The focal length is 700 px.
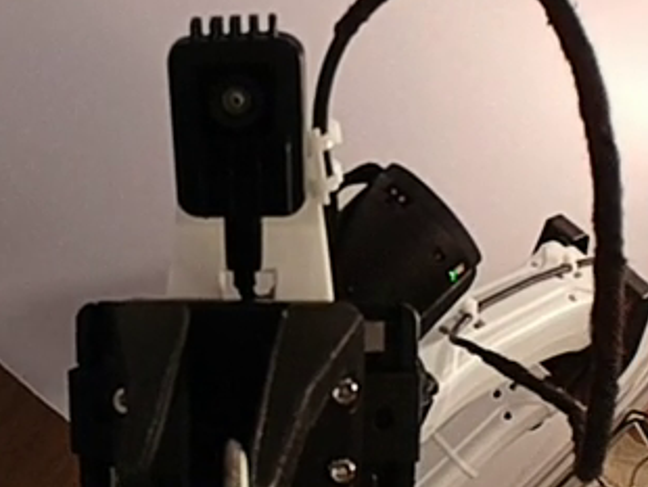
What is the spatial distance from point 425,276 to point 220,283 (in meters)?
0.099

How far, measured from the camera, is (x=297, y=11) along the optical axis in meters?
0.656

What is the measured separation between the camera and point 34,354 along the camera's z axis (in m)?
0.670

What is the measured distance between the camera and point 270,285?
20.2 centimetres

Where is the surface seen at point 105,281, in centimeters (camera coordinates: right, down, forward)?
(-21.6, 3.8, 67.2)

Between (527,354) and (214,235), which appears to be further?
(527,354)

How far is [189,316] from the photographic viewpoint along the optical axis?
179 mm

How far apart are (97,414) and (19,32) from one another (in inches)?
21.57

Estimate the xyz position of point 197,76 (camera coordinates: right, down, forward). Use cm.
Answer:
(-3.3, -4.4, 17.8)

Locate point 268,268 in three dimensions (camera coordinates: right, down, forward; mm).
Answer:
(-16, 7, 201)

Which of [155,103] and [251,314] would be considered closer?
[251,314]

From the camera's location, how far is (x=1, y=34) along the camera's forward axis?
0.619 metres

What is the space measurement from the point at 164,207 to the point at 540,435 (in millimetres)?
489

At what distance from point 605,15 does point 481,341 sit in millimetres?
486

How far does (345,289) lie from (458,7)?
497 mm

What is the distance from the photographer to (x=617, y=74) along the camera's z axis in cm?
70.5

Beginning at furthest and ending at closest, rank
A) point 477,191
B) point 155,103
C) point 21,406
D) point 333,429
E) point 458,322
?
point 477,191 > point 155,103 > point 21,406 > point 458,322 > point 333,429

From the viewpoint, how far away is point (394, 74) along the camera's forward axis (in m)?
0.680

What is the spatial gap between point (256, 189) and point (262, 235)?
0.59 inches

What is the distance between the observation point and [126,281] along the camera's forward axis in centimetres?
67.5

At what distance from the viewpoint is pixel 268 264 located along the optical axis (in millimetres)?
201

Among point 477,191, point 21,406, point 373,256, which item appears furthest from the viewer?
point 477,191

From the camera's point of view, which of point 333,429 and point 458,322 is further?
point 458,322
